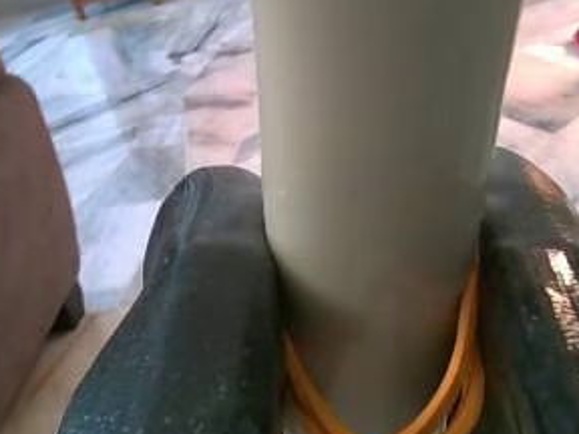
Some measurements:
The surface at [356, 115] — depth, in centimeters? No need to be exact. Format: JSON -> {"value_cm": 6}
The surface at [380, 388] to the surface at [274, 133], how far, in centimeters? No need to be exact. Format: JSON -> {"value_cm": 3}
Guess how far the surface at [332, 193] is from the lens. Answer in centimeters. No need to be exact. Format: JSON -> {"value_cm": 7}
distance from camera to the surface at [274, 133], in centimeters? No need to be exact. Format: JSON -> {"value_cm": 7}
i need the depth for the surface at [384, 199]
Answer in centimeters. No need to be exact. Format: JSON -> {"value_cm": 7}
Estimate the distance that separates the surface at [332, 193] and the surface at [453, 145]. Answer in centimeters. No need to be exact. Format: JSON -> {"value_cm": 1}
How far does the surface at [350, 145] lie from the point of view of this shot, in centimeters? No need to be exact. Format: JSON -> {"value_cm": 7}
